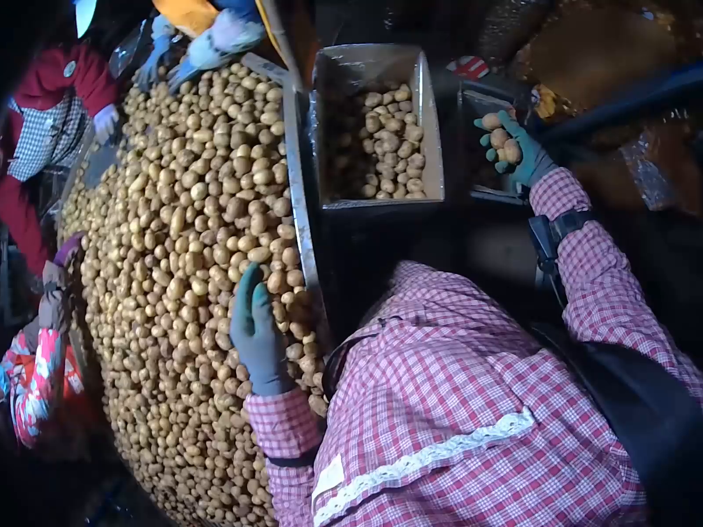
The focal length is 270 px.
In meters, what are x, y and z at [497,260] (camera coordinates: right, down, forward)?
(0.742, -0.018, 1.244)

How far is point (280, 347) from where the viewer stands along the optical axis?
32.7 centimetres

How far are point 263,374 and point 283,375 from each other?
2.6 centimetres

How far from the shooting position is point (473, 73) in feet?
3.63

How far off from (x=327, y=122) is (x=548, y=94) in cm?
106.3

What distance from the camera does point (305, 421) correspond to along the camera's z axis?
31.6 centimetres

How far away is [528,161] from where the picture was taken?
0.35 m

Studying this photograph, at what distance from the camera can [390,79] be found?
62.4cm

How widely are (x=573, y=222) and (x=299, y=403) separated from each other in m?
0.46

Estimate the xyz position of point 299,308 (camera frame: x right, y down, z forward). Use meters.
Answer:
(-0.090, 0.077, 0.461)

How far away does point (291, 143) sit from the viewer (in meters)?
0.47

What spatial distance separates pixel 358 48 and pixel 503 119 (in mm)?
371

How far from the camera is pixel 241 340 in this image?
31.9 cm

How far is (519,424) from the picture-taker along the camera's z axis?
0.11m

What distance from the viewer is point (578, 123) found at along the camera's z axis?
2.558 feet

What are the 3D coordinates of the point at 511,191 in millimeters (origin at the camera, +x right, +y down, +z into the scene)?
(414, -196, 605)
